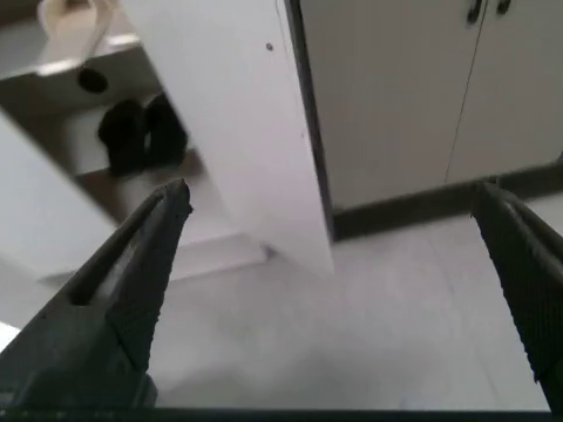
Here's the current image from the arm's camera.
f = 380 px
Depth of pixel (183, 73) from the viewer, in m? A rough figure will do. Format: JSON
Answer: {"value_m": 0.56}
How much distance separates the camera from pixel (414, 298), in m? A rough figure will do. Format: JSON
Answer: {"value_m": 0.97}
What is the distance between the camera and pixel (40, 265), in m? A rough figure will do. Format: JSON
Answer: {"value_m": 0.93}
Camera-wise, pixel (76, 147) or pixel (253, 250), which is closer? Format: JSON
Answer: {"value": "pixel (76, 147)"}
